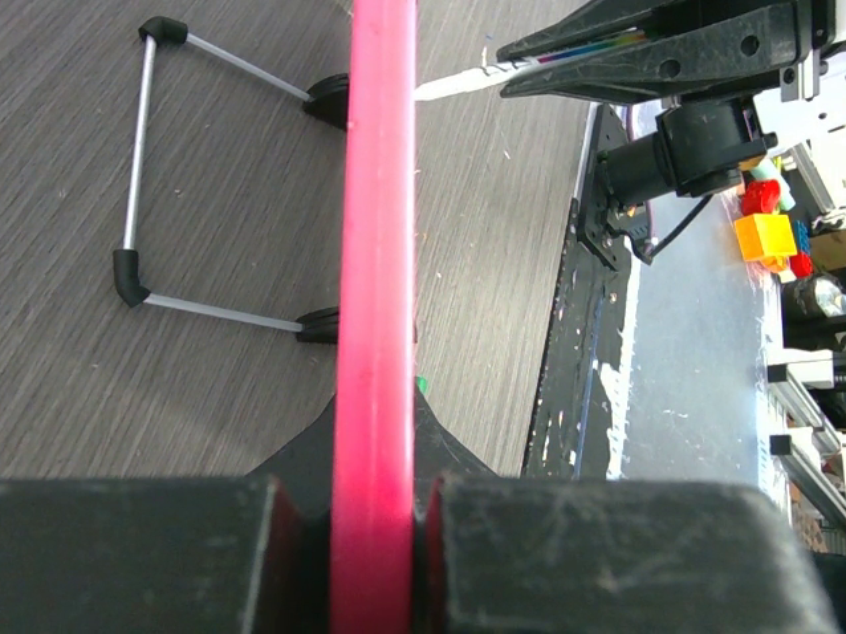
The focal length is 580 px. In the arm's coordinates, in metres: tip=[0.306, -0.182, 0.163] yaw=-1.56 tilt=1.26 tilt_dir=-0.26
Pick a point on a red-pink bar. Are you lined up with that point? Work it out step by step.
Red-pink bar: pixel (391, 40)
Spot straight below the gripper: (168, 432)
Offset right in the image ≈ -0.053 m, after correcting for the viewing angle (in raw pixels, the point is right of the landing spot)
Offset up in the image ≈ 0.031 m
Image right, in the arm's axes = (cos(yaw), sin(yaw)) = (cos(-1.56), sin(-1.56)) = (0.011, -1.000)
Image up, in the arm's axes = (-sin(yaw), cos(yaw)) = (1.000, 0.011)
Move = offset right × image right + offset up × image up = -0.053 × (0.011, -1.000) + 0.031 × (1.000, 0.011) = (0.030, 0.053) m
Target = tip + move = (0.306, -0.182) + (0.030, 0.053) = (0.336, -0.129) m
Distance to move = √(0.030² + 0.053²) = 0.061 m
Lined up (within 0.02 m)? 0.061 ≥ 0.02, so no
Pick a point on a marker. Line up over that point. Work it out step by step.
Marker: pixel (489, 76)
Spot straight below the gripper: (168, 432)
Offset right in the image ≈ 0.096 m
Offset up in the image ≈ 0.168 m
Image right, in the arm's axes = (cos(yaw), sin(yaw)) = (cos(-1.56), sin(-1.56)) = (0.011, -1.000)
Image up, in the arm's axes = (-sin(yaw), cos(yaw)) = (1.000, 0.011)
Move = offset right × image right + offset up × image up = 0.096 × (0.011, -1.000) + 0.168 × (1.000, 0.011) = (0.169, -0.094) m
Target = tip + move = (0.306, -0.182) + (0.169, -0.094) = (0.475, -0.276) m
Distance to move = √(0.169² + (-0.094)²) = 0.193 m
Already lined up (within 0.02 m)? 0.193 ≥ 0.02, so no
